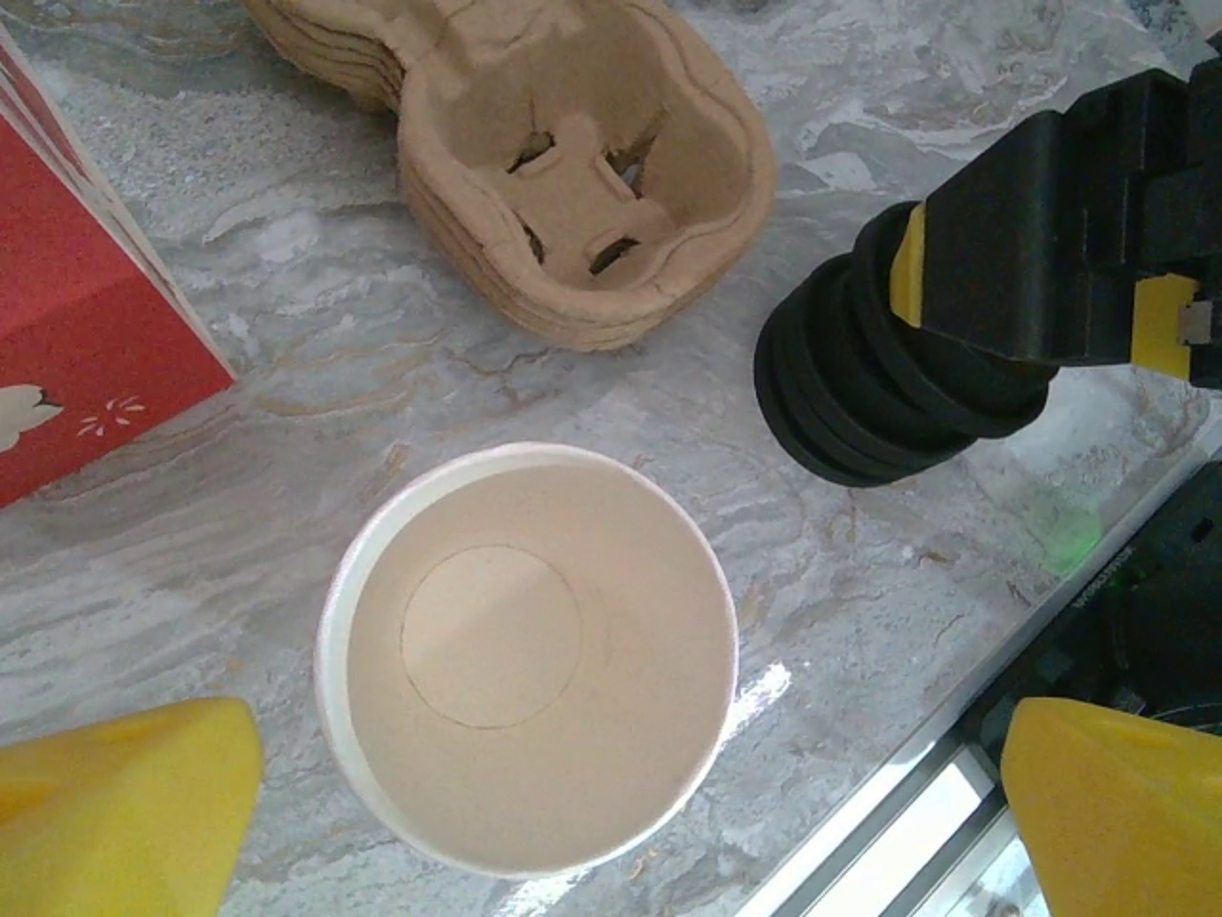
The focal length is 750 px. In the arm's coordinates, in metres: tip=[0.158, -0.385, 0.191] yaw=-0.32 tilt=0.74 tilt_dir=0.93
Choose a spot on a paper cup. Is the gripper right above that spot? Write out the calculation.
Paper cup: pixel (526, 650)
Spot straight below the gripper: (492, 682)
Error right in the picture ≈ 0.011 m
Error up in the picture ≈ 0.010 m
Picture right, in the arm's axes = (cos(yaw), sin(yaw)) = (cos(-0.32), sin(-0.32)) = (0.949, -0.315)
Picture up, in the arm's axes = (-sin(yaw), cos(yaw)) = (0.315, 0.949)
Move = error right × picture right + error up × picture up = 0.011 × (0.949, -0.315) + 0.010 × (0.315, 0.949) = (0.014, 0.006) m
Goal = tip + move = (0.158, -0.385) + (0.014, 0.006) = (0.172, -0.379) m
Length of the move = √(0.014² + 0.006²) = 0.015 m
Lined up (within 0.02 m)? 0.015 < 0.02, so yes
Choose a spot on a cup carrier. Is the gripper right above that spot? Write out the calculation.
Cup carrier: pixel (573, 172)
Spot straight below the gripper: (492, 682)
Error right in the picture ≈ 0.019 m
Error up in the picture ≈ 0.177 m
Picture right, in the arm's axes = (cos(yaw), sin(yaw)) = (cos(-0.32), sin(-0.32)) = (0.949, -0.315)
Picture up, in the arm's axes = (-sin(yaw), cos(yaw)) = (0.315, 0.949)
Move = error right × picture right + error up × picture up = 0.019 × (0.949, -0.315) + 0.177 × (0.315, 0.949) = (0.074, 0.162) m
Goal = tip + move = (0.158, -0.385) + (0.074, 0.162) = (0.232, -0.223) m
Length of the move = √(0.074² + 0.162²) = 0.178 m
Lined up (within 0.02 m)? 0.178 ≥ 0.02, so no
